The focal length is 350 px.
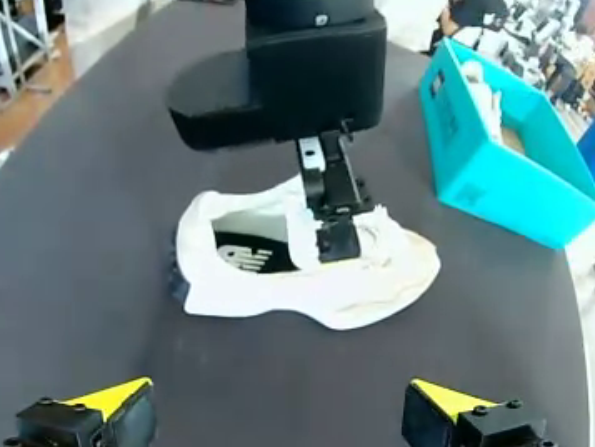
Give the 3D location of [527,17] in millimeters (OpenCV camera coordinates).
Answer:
(3058, -2827, 3332)

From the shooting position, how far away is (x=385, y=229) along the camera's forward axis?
34.0cm

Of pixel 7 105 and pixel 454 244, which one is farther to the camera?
pixel 7 105

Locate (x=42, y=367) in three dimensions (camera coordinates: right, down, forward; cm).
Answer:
(-25.2, 13.6, 25.7)

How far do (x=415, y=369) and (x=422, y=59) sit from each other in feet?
2.712

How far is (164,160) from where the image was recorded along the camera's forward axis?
43.7 cm

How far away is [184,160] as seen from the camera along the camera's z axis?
44.4 cm

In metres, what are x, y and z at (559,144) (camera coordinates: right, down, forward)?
(0.555, -0.183, 0.582)

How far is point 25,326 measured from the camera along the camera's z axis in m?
0.274

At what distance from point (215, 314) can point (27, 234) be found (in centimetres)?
25.6

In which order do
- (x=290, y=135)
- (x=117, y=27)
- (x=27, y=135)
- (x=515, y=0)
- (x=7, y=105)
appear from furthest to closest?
(x=515, y=0) > (x=7, y=105) > (x=117, y=27) > (x=27, y=135) > (x=290, y=135)

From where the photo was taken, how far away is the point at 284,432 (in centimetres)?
28.6

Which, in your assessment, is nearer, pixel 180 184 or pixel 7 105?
pixel 180 184

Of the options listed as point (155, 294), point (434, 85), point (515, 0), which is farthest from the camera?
point (515, 0)

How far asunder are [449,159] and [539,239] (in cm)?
23.9

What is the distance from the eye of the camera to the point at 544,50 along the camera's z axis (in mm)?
3310

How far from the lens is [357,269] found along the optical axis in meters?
0.324

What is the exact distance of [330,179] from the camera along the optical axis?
183mm

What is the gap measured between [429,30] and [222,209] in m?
1.366

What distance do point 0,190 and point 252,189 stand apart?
356 mm

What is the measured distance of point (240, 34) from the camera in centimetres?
69.1

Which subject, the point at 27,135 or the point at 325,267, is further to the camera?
the point at 27,135

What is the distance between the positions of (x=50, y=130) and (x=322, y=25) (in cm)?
48.6
